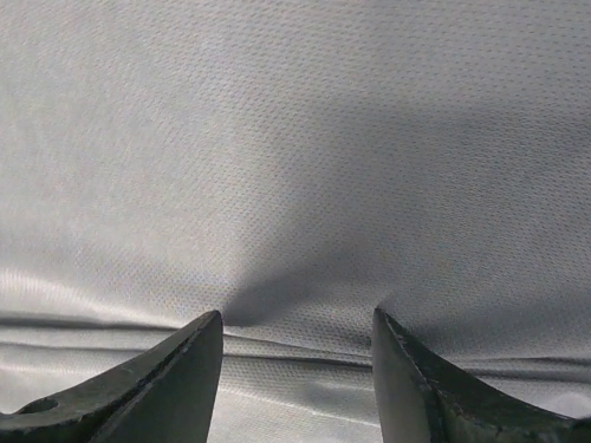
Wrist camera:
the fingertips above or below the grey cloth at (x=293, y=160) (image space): Below.
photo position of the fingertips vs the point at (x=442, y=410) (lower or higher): Higher.
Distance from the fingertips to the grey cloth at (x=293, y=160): 5.6 cm.
